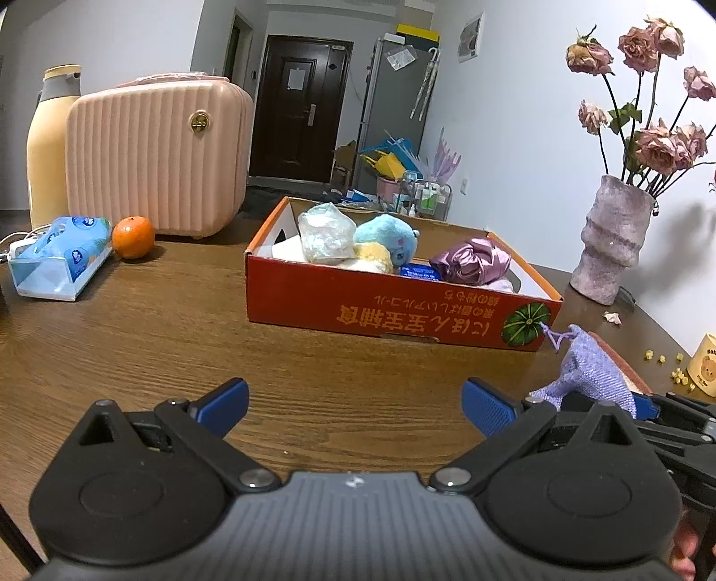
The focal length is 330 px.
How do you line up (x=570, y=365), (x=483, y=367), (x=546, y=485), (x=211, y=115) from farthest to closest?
(x=211, y=115)
(x=483, y=367)
(x=570, y=365)
(x=546, y=485)

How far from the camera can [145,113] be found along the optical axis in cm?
33.9

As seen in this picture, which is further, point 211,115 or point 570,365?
point 211,115

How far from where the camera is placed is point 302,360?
0.280m

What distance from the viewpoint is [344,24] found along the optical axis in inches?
133.56

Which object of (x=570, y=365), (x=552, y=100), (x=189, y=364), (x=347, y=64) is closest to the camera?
(x=570, y=365)

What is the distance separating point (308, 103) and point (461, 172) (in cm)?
316.3

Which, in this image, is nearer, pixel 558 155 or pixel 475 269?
pixel 475 269

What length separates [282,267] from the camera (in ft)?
0.924

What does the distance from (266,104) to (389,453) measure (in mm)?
4830

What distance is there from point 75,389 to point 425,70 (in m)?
3.151

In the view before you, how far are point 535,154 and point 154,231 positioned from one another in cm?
129.8

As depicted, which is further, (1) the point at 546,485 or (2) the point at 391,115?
(2) the point at 391,115

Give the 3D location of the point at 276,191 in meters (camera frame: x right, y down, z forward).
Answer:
(-0.311, -0.416, 1.233)

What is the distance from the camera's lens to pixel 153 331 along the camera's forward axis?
272 mm

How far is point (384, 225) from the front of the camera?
1.260ft

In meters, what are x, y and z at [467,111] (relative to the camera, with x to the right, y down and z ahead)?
(0.689, -1.160, 1.758)

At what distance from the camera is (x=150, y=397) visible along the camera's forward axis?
20.8 cm

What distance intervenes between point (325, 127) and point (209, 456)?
4.799 m

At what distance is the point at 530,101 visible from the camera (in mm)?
1093

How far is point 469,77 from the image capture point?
1730 millimetres

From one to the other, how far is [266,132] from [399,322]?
468.2 cm

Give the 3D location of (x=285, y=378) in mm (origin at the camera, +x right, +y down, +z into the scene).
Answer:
(-57, 64, 258)
